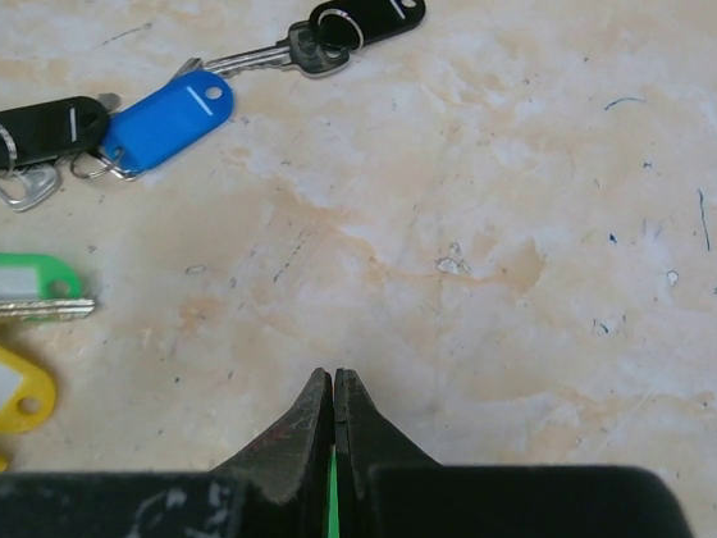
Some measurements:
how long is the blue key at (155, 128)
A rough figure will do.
5 centimetres
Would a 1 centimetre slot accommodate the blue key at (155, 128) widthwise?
no
